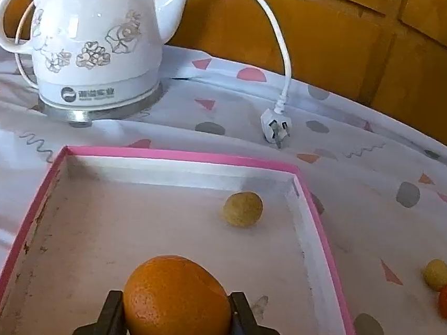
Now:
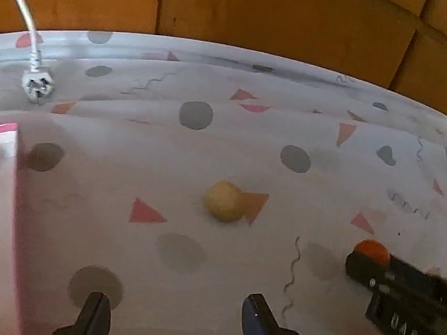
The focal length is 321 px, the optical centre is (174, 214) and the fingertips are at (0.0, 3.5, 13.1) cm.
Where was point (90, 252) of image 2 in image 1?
[361, 301]
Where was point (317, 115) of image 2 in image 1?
out of view
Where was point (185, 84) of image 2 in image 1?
[388, 160]
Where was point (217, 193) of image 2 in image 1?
[438, 270]
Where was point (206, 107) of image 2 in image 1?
[416, 190]
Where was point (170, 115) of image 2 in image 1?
[388, 189]
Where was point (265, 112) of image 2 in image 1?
out of view
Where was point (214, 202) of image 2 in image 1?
[435, 276]
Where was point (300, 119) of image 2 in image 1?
out of view
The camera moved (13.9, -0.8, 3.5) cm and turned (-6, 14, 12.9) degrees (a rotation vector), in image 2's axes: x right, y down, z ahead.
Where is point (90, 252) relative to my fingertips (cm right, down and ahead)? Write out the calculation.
Match in image 1: (361, 301)
Lens distortion: too large to triangulate
Depth by eye ≈ 18.6 cm
Right of the camera = (x − centre x) × depth / focal length = (90 − 174) × 18.6 / 321 = -4.9 cm
Down from the camera = (y − centre y) × depth / focal length = (252 − 214) × 18.6 / 321 = 2.2 cm
From the fingertips = (right, down, depth) − fingertips = (-4.9, 2.2, 18.6) − (0.0, 3.5, 13.1) = (-4.9, -1.3, 5.5) cm
Would the fingertips close on that exact spot? no
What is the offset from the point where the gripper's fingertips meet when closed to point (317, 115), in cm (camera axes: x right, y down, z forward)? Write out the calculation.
Match in image 1: out of view, so can't triangulate
Depth by eye ≈ 29.3 cm
Right of the camera ≈ 14.6 cm
Down from the camera ≈ -10.1 cm
From the fingertips = (right, down, depth) − fingertips = (14.6, -10.1, 29.3) − (0.0, 3.5, 13.1) = (14.6, -13.6, 16.2) cm
Would the fingertips close on that exact spot? no
